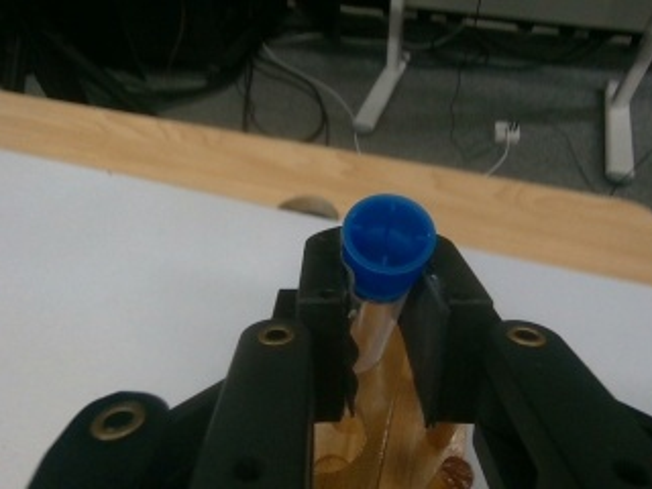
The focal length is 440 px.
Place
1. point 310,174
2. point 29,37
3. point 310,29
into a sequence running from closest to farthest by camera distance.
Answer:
point 310,174
point 29,37
point 310,29

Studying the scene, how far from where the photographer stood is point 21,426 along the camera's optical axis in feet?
0.708

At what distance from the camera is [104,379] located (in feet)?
0.754

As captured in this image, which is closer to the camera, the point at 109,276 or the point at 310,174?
the point at 109,276

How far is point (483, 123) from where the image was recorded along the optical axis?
1421 mm

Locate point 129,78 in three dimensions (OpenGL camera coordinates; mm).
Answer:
(-648, 548, -1460)

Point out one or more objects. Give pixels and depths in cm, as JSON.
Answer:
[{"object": "blue-capped tube", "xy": [388, 247], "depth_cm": 9.4}]

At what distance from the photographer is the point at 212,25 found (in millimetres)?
1419

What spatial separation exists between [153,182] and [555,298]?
0.282 meters

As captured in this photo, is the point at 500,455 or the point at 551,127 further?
the point at 551,127

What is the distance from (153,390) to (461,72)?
167.1cm

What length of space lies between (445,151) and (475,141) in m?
0.110

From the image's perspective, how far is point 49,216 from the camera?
31.0 centimetres

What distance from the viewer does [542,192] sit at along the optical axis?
33.6 cm

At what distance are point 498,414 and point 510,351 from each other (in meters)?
0.012

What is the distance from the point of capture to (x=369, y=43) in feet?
5.906

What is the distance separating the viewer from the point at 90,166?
0.379 m

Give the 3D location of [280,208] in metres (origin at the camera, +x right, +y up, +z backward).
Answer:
(-0.034, 0.027, -0.336)
